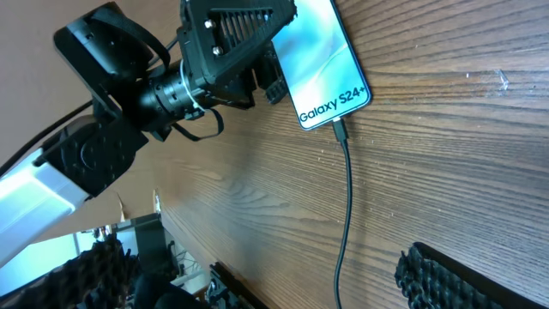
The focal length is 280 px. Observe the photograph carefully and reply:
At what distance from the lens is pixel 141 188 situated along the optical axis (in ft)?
2.954

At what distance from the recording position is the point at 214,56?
20.4 centimetres

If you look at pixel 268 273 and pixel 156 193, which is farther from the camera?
pixel 156 193

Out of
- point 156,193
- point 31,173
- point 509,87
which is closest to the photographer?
point 509,87

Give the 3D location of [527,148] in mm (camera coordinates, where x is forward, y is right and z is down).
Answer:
(177, 163, -3)

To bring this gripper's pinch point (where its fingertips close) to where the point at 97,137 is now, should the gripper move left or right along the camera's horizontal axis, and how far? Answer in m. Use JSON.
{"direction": "left", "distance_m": 0.155}

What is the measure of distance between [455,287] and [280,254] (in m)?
0.362

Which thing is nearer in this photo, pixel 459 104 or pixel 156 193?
pixel 459 104

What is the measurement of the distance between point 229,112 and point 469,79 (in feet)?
1.119

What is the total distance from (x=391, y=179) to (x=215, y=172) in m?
0.362

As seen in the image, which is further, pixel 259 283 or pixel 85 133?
pixel 259 283

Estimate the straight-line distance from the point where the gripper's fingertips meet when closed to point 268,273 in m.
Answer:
0.383

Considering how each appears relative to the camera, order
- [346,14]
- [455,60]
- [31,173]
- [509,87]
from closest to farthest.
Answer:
[509,87] < [455,60] < [31,173] < [346,14]

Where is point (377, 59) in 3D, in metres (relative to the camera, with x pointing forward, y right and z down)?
(0.246, 0.094, -0.083)

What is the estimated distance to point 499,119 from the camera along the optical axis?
185mm

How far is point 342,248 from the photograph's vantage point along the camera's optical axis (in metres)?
0.305

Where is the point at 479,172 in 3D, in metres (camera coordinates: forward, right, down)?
(0.199, 0.149, 0.014)

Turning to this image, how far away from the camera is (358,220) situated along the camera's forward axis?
0.953 feet

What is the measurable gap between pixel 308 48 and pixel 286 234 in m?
0.247

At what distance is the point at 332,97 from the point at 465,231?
0.161 metres

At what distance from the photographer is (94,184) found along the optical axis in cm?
25.2

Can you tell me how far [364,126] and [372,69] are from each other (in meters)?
0.052

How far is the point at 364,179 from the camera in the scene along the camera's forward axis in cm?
27.7

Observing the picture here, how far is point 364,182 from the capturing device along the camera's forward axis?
10.89 inches

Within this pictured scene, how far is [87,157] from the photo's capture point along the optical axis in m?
0.244

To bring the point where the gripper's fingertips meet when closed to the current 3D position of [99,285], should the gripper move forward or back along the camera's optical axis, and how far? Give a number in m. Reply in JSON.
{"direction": "back", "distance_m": 0.020}

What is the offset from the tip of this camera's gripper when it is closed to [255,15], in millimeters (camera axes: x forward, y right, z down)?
(110, -12, -137)
